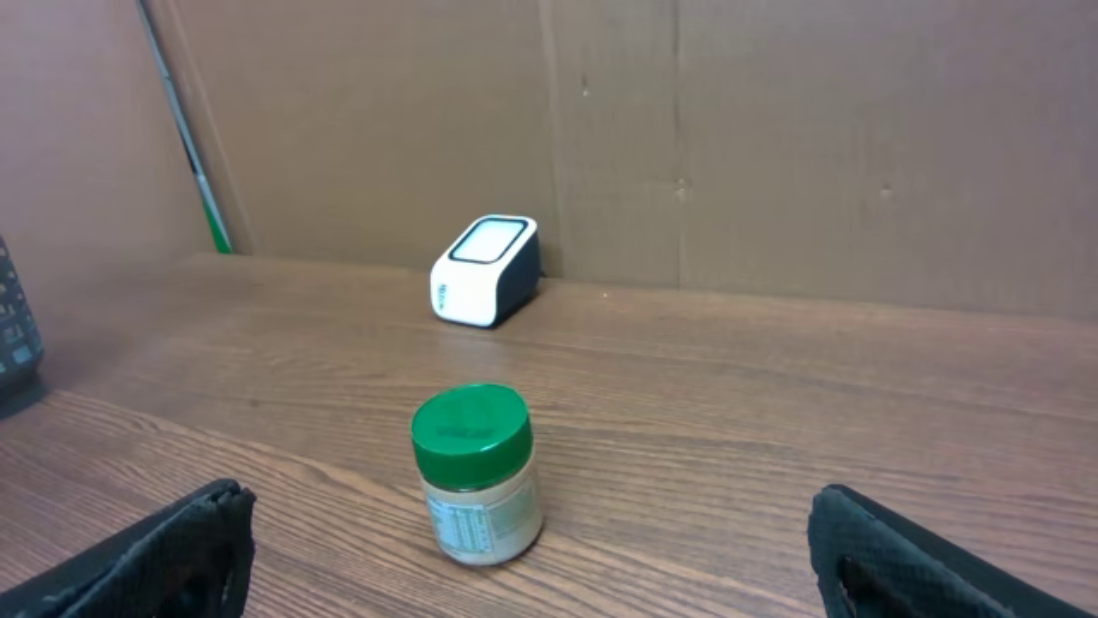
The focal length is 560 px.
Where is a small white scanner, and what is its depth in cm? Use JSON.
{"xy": [486, 273], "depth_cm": 58.3}
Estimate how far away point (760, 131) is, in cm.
54.5
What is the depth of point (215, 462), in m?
0.434
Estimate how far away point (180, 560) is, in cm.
7.1
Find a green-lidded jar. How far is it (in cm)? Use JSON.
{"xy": [470, 423], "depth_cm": 30.5}
